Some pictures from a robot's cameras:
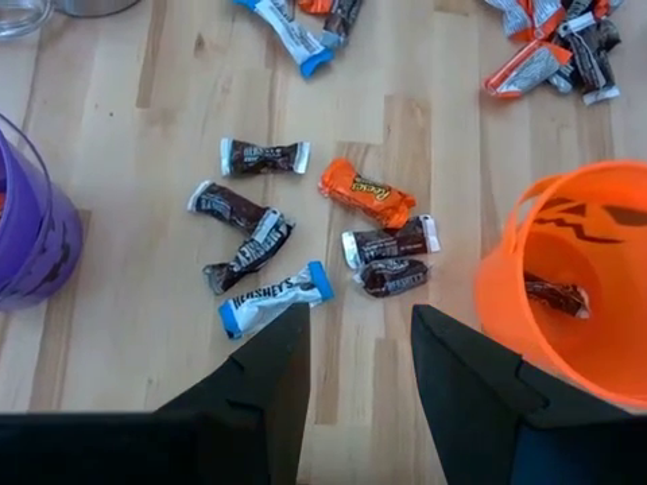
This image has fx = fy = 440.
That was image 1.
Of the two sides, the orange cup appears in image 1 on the right.
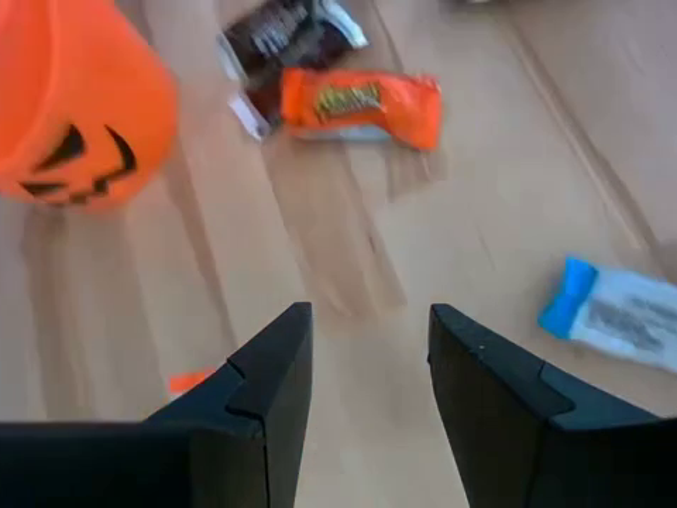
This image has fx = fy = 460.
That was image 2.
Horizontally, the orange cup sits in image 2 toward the left.
